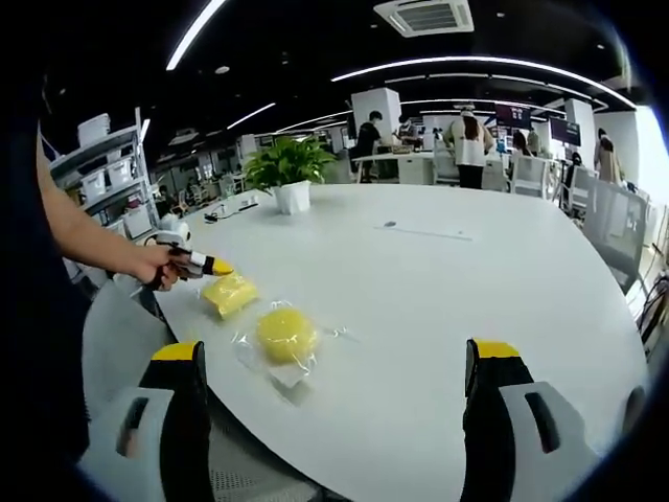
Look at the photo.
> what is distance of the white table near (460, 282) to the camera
~0.355 meters.
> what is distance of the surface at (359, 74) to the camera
~3.632 meters.
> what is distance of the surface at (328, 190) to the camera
~1.309 meters.
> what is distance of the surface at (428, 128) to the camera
~5.343 meters.
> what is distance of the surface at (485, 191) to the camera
~0.903 meters.
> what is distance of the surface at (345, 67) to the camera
~3.231 meters.
